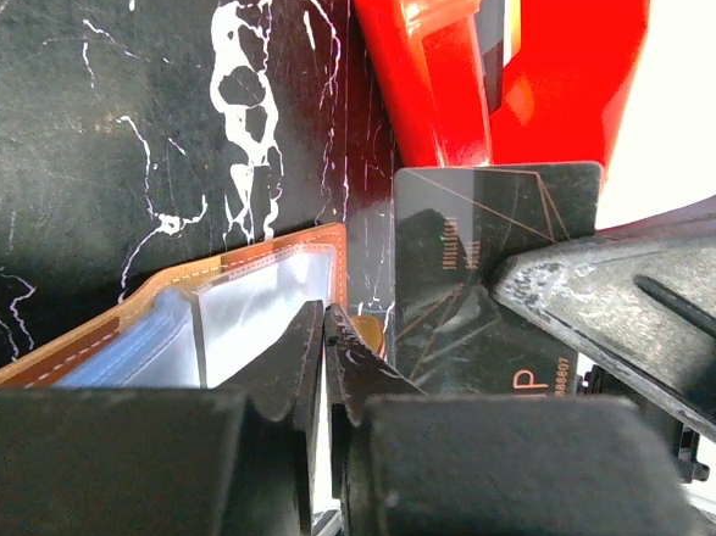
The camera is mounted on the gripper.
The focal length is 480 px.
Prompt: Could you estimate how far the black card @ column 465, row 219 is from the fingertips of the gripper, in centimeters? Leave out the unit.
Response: 5.3

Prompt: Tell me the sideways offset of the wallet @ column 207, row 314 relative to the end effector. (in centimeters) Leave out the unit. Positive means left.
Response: 3.0

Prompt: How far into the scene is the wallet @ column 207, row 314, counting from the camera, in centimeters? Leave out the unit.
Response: 12.7

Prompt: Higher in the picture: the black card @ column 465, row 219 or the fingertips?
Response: the black card @ column 465, row 219

